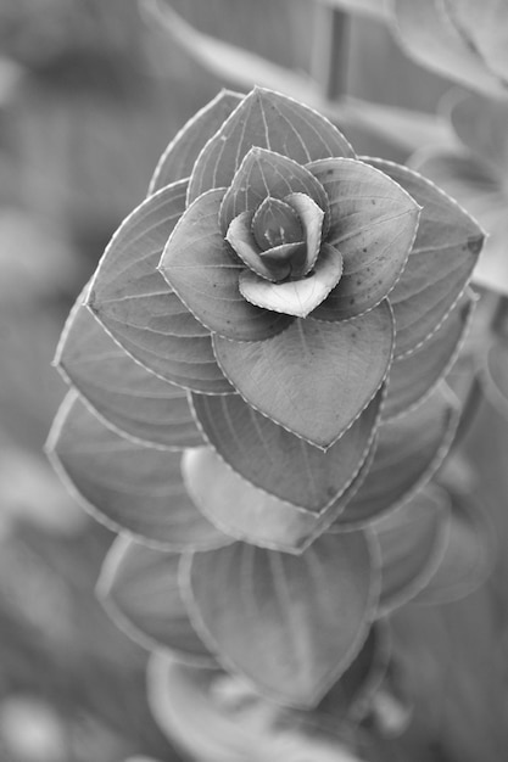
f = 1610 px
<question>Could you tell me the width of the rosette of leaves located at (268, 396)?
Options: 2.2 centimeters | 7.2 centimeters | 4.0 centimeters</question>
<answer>7.2 centimeters</answer>
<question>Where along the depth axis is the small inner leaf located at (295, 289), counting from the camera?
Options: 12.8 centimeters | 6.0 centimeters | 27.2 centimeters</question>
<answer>27.2 centimeters</answer>
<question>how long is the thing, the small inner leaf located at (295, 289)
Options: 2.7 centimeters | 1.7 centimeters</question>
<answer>1.7 centimeters</answer>
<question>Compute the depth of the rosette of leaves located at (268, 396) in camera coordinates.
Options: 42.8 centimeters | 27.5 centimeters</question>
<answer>27.5 centimeters</answer>
